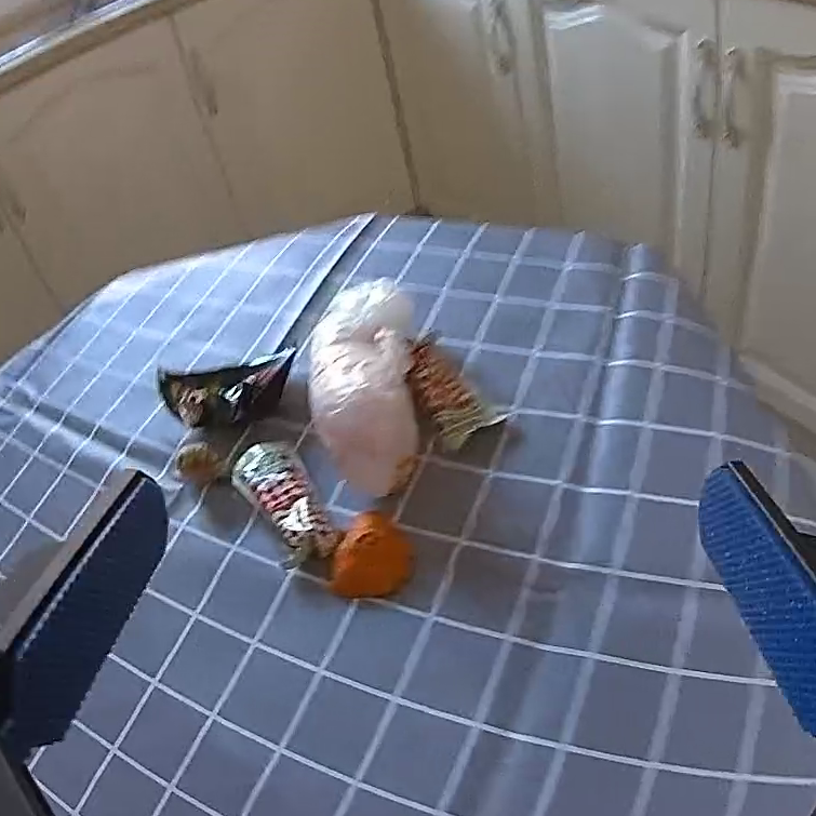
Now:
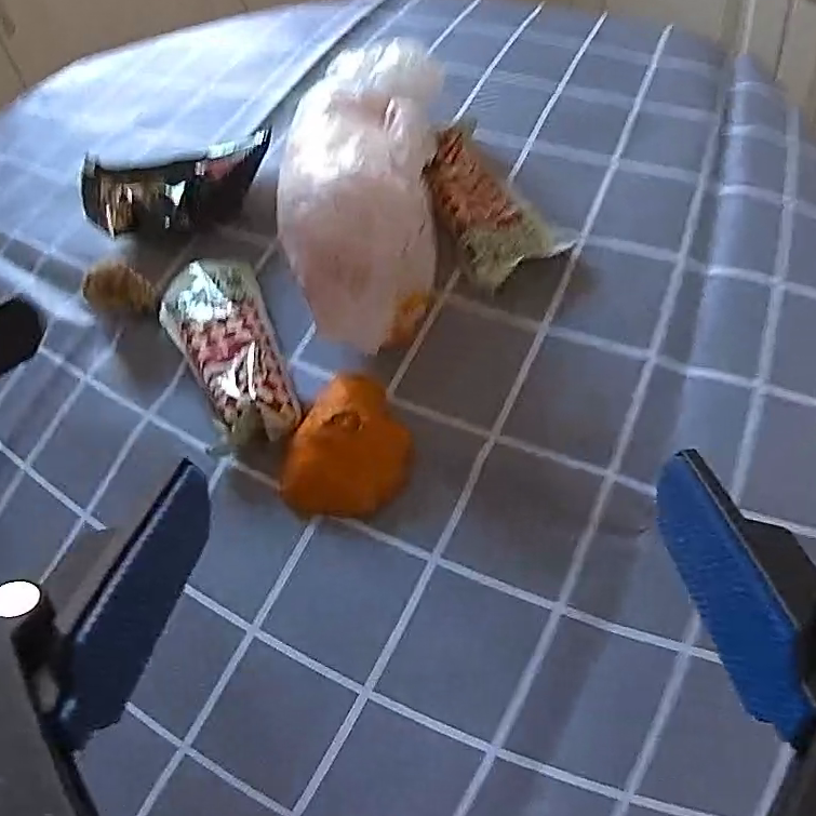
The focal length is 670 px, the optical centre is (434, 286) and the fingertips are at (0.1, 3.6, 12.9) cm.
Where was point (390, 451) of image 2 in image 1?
[399, 555]
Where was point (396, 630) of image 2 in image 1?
[410, 661]
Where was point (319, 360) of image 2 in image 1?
[347, 504]
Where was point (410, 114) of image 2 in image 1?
[393, 339]
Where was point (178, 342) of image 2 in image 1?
[249, 498]
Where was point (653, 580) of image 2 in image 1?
[568, 618]
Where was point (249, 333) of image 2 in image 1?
[300, 489]
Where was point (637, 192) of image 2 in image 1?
[551, 373]
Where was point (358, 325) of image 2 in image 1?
[371, 480]
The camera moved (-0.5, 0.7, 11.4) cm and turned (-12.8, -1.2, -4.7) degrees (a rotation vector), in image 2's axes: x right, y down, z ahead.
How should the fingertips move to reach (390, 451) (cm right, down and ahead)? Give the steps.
Same point in image 1: (399, 555)
Lens distortion: too large to triangulate
Estimated depth ≈ 17.2 cm
Right of the camera ≈ -1.2 cm
Down from the camera ≈ 4.4 cm
From the fingertips = (right, down, depth) - fingertips = (-1.2, 4.4, 17.2) - (0.1, 3.6, 12.9) = (-1.3, 0.8, 4.3) cm
Between the fingers? no
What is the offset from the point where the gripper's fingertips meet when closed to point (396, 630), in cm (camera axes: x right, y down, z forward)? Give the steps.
Same point in image 1: (410, 661)
Lens distortion: too large to triangulate
Estimated depth ≈ 14.9 cm
Right of the camera ≈ -0.9 cm
Down from the camera ≈ 8.5 cm
From the fingertips = (right, down, depth) - fingertips = (-0.9, 8.5, 14.9) - (0.1, 3.6, 12.9) = (-1.0, 4.9, 2.0) cm
Between the fingers? no
